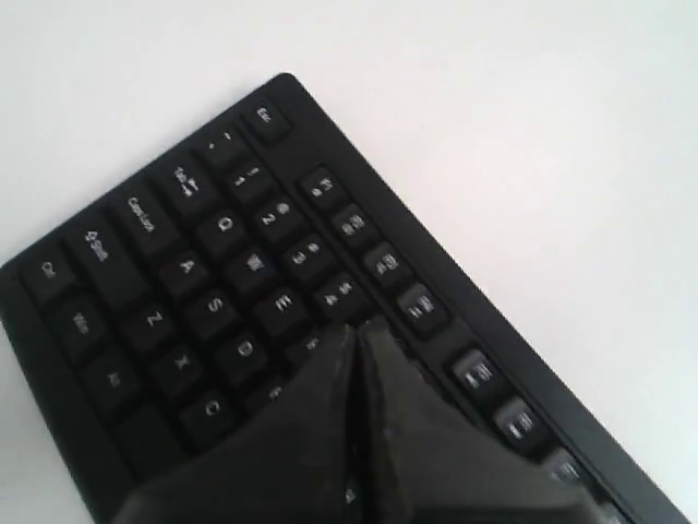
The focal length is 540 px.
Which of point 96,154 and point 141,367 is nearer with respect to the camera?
point 141,367

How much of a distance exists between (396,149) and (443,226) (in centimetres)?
3.8

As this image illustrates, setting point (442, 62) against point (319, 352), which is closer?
point (319, 352)

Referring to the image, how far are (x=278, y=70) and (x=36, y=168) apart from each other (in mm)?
109

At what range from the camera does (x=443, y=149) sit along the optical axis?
0.725ft

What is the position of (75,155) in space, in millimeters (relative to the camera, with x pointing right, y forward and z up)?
(-114, 227, 35)

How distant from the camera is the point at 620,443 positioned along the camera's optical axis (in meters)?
0.185

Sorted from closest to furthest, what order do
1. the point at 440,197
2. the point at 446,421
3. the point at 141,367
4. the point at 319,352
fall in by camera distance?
the point at 446,421 < the point at 319,352 < the point at 141,367 < the point at 440,197

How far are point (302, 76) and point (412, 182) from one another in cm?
6.7

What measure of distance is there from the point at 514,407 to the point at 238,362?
0.089 m

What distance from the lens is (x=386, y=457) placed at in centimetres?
6.6

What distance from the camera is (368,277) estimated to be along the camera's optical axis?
18.4 cm

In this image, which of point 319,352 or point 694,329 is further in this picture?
point 694,329

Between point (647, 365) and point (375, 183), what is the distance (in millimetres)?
116

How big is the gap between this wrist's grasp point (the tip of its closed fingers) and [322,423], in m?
0.047

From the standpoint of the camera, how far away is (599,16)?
0.783ft

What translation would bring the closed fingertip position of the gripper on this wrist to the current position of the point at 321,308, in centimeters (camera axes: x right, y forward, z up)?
(-1.1, 6.2, 1.1)

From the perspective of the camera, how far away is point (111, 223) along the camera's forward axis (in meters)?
0.197

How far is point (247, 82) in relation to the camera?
0.232 meters

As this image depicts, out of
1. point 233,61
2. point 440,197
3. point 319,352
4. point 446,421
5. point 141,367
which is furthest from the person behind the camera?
point 233,61

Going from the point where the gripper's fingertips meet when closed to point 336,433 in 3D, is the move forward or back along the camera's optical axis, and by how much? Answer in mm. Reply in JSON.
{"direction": "back", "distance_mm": 48}

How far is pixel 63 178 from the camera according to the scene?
22.4cm

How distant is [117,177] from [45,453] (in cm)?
10.6

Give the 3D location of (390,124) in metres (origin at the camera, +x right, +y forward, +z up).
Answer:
(0.018, 0.225, 0.048)

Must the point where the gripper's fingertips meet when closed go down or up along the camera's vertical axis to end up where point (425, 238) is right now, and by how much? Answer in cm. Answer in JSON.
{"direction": "up", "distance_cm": 3.4}

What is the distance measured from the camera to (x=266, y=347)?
0.591 feet

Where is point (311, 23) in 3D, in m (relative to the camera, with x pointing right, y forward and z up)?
(-0.016, 0.243, 0.097)
